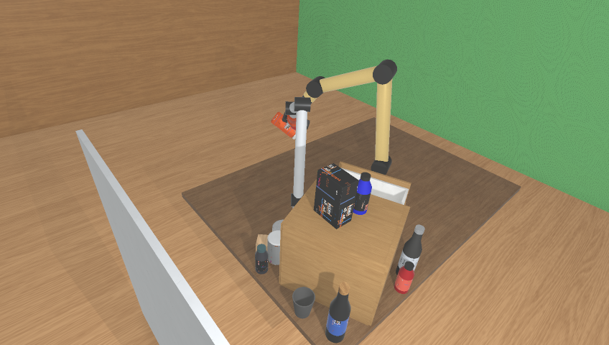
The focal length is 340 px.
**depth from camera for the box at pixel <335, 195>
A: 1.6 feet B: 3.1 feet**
B

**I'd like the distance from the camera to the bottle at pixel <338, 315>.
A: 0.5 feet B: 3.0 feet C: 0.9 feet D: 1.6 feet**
B

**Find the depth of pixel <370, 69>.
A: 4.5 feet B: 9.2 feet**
A

